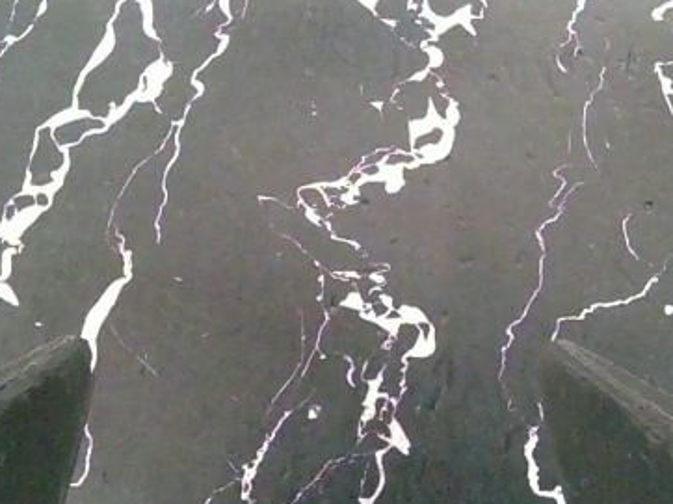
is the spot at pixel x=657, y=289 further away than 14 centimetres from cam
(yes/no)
yes

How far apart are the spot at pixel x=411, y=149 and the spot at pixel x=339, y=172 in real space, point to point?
Roughly 2.5 centimetres.

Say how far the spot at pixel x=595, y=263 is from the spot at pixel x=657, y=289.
1.8 centimetres

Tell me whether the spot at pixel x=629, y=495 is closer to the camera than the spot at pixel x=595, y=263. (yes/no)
yes

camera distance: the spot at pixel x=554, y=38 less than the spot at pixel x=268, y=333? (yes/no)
no

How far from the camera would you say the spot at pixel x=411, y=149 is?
It's 24.6 centimetres away.

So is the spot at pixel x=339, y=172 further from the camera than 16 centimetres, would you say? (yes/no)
yes

